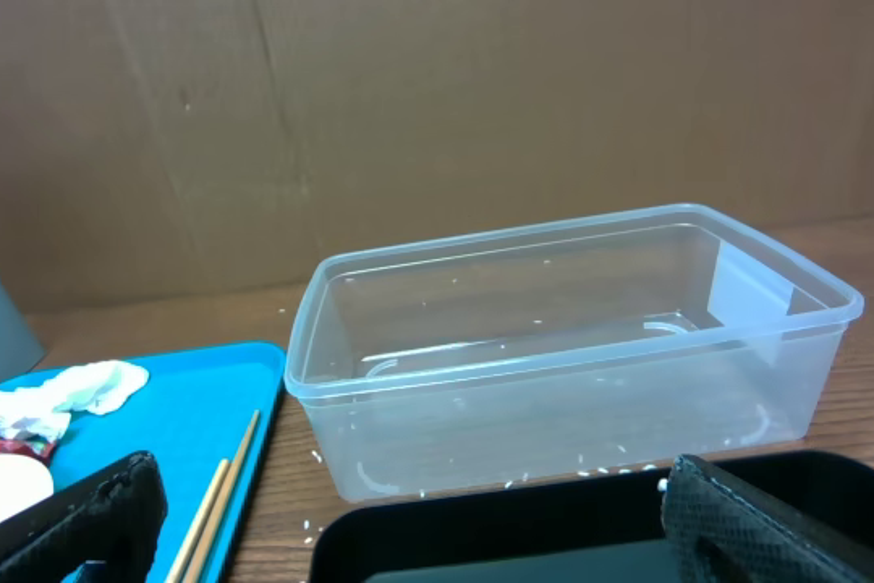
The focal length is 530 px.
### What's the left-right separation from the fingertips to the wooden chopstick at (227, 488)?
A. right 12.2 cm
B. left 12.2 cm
B

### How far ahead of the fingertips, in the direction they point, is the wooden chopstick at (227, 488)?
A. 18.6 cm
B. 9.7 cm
A

